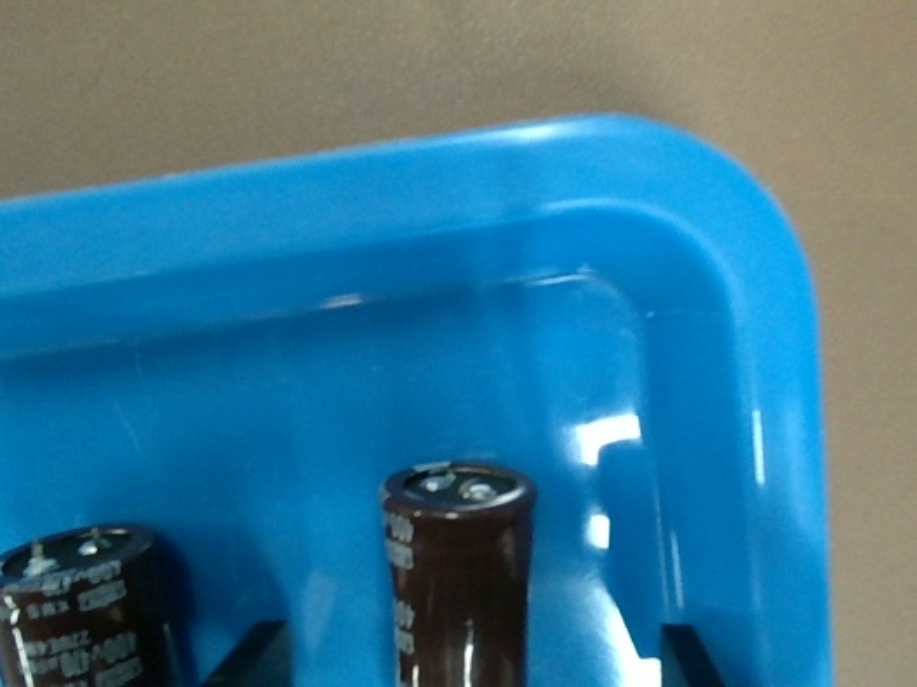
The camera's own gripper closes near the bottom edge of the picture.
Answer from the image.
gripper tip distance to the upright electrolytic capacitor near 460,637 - 4.9 cm.
